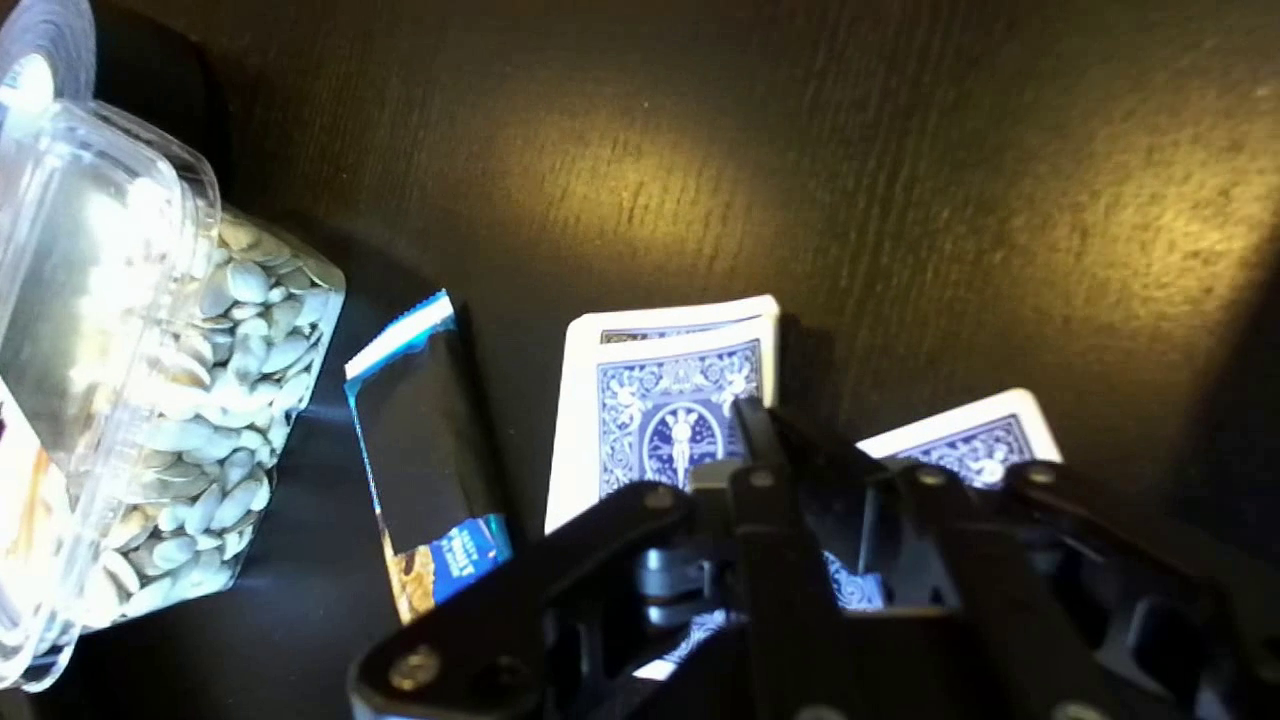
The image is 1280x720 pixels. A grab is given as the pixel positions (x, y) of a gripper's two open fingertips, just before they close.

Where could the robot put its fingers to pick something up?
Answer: [[366, 488], [516, 396]]

